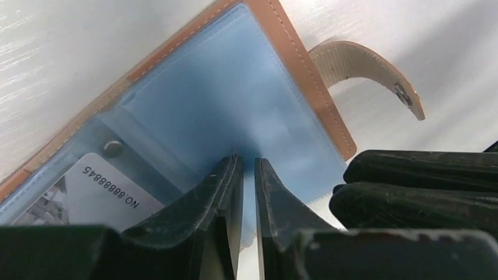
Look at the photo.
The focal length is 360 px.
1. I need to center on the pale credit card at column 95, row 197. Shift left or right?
left
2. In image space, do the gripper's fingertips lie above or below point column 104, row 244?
above
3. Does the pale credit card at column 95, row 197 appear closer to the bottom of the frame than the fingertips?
yes
